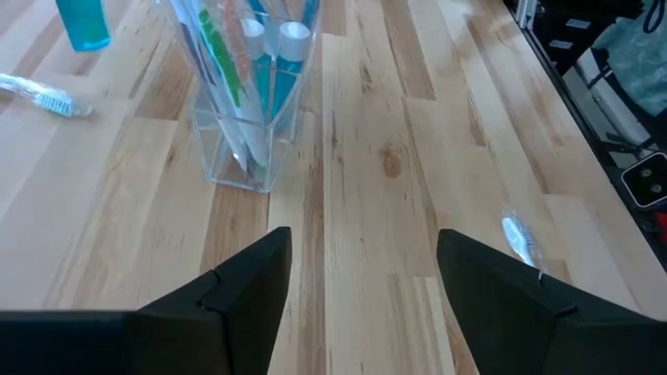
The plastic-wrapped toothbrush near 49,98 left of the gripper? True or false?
true
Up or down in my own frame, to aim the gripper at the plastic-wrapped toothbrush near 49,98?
You'd move up.
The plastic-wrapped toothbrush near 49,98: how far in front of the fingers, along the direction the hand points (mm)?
Looks like 188mm.
